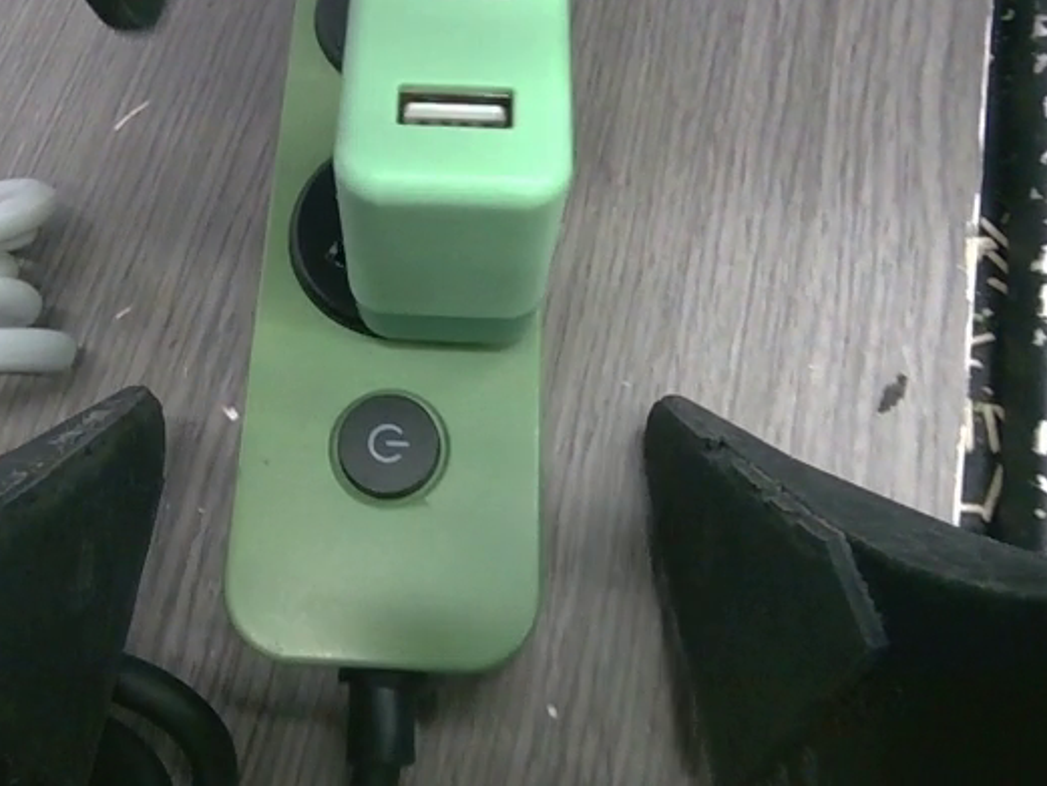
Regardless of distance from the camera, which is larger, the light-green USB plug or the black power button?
light-green USB plug
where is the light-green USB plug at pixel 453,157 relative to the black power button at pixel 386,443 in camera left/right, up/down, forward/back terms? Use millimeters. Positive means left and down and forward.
[-8, -36, -35]
